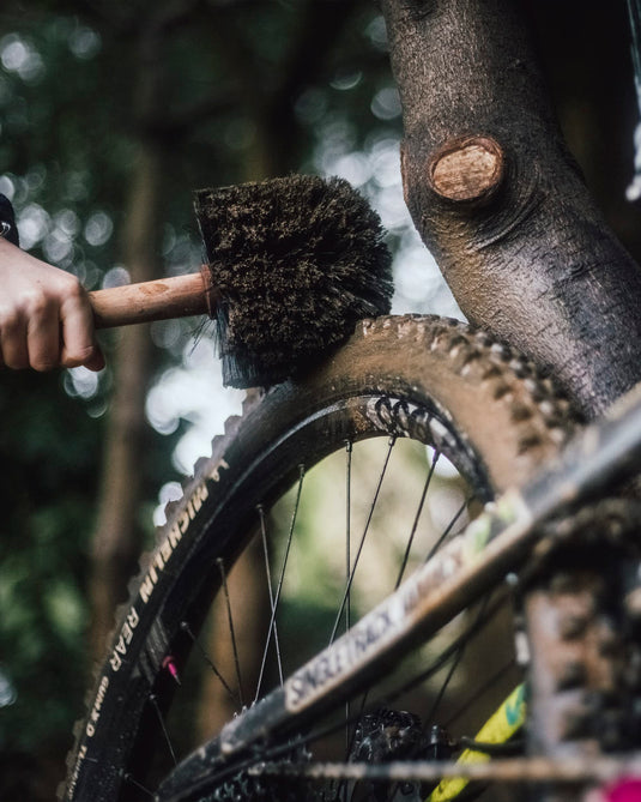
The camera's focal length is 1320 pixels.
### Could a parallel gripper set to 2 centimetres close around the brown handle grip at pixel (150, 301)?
no

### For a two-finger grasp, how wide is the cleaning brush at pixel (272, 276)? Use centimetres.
15.9

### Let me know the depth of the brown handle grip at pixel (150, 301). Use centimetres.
111.7

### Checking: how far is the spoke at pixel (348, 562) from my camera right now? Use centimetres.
113.1

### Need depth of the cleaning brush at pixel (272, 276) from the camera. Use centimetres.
109.3

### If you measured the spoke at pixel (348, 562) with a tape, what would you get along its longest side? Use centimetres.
26.7

